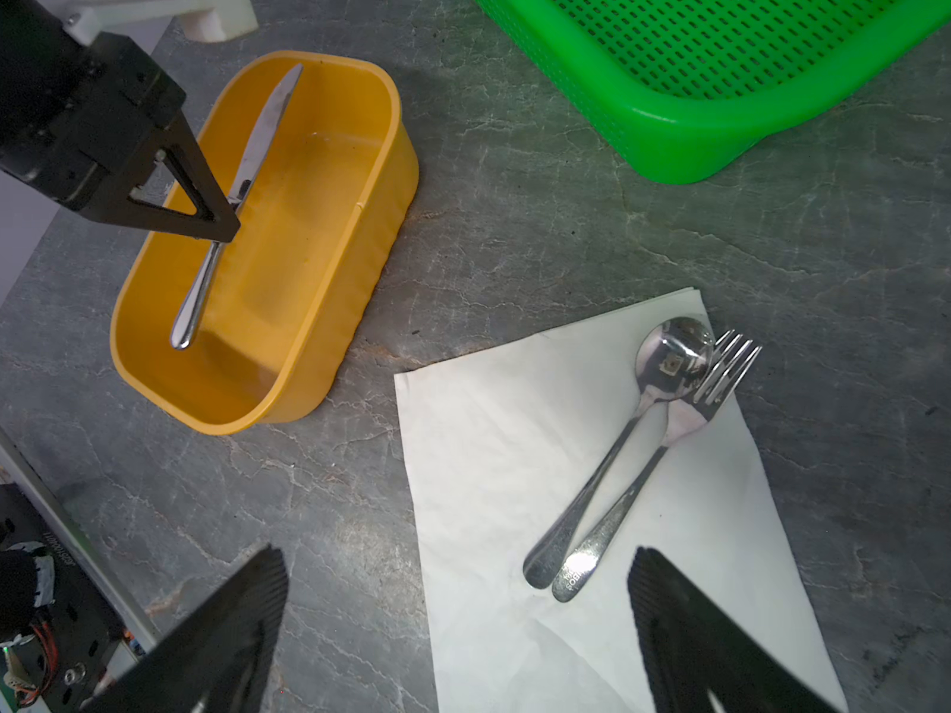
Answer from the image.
[request] Drag the fork at (693, 412) horizontally toward the nearest side edge of the frame. Which of its sides is at the back, right or left?
[reply] left
[request] Suppose a hand passes sideways just in front of the lens, blocking the knife at (273, 110) earlier than the spoon at (673, 357). From which side, left or right, did it enter?
[reply] left
[request] Would shoving the green basket at (685, 78) rightward bring it closer to the middle of the picture?
[reply] no
[request] Which side of the frame, right or left, holds the green basket at (685, 78)?
[reply] right
[request] If the knife at (273, 110) got shoved away from the fork at (693, 412), would it move to the right from the camera's view?
[reply] no
